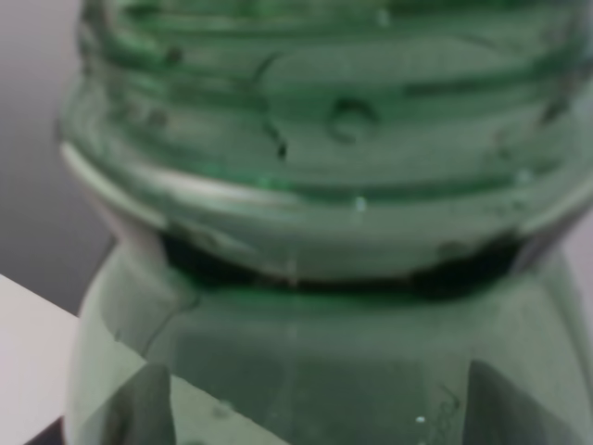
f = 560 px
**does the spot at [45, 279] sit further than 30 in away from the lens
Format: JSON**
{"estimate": false}

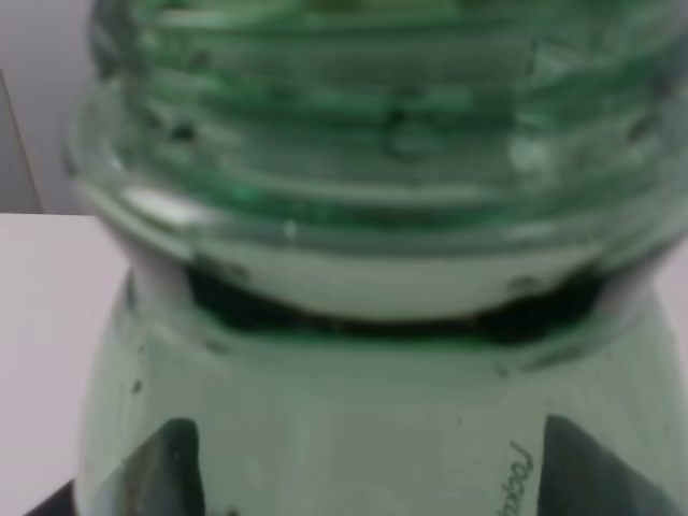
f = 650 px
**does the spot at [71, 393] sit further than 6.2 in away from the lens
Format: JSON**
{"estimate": true}

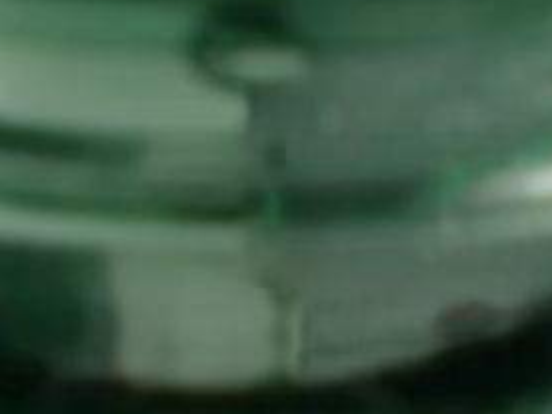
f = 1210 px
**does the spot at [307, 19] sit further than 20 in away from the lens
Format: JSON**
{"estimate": false}

